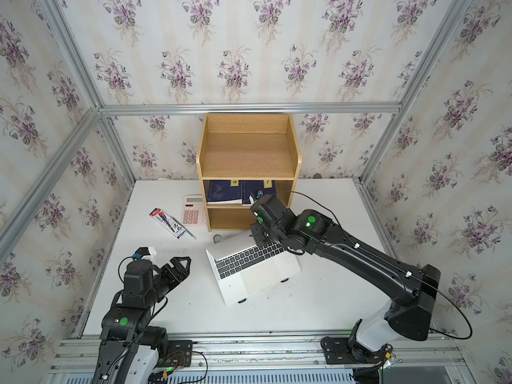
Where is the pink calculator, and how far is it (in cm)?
(194, 214), 106.7 cm
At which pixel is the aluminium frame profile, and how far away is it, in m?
(99, 111), 0.941 m
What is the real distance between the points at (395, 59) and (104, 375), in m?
1.220
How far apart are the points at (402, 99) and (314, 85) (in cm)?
35.0
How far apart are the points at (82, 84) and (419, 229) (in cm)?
134.7
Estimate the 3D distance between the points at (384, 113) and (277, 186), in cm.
55.1
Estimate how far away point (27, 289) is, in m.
0.658
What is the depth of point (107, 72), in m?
0.874
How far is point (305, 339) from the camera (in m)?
0.785
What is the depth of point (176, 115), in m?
1.020
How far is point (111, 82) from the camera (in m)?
0.902
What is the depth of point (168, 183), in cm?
124.5
